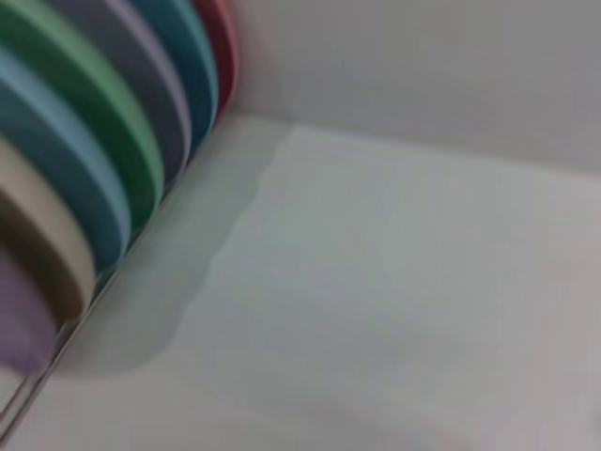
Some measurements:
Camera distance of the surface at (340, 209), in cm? 38.1
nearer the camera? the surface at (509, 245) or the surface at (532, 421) surface at (532, 421)
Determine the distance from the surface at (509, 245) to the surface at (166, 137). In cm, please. 21.0
